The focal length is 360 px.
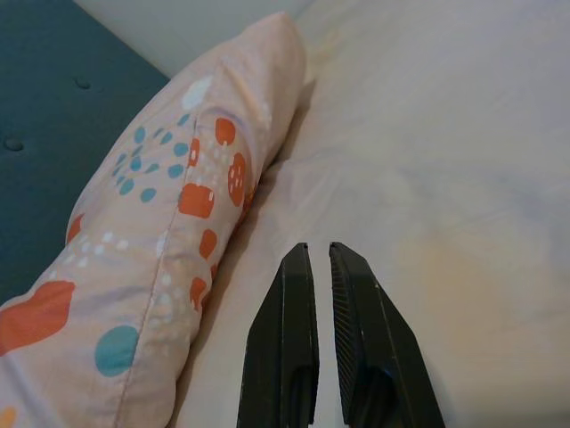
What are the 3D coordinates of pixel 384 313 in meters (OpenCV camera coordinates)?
(0.021, 0.022, 0.077)

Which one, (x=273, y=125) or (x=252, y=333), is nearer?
(x=252, y=333)

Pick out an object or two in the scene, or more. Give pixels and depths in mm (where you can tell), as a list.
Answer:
- pillow (168, 267): 246 mm
- dark teal headboard (54, 106)

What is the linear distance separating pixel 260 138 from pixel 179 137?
0.233ft

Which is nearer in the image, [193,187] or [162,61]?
[193,187]

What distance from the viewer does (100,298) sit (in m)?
0.22

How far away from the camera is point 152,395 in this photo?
0.22 m

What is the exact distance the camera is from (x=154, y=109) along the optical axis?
37.6 cm

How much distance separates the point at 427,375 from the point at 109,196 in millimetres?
263

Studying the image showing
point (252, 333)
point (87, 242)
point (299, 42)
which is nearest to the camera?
point (252, 333)

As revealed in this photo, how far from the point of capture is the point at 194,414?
0.693 feet

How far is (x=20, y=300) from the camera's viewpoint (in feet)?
0.78

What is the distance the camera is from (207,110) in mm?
315

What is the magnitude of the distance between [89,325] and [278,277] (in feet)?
0.59

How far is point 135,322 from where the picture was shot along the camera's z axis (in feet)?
0.74

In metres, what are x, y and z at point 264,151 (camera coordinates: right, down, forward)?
(-0.019, -0.053, 0.334)

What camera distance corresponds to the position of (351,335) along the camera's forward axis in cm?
7.5

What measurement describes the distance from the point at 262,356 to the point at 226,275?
22.5cm
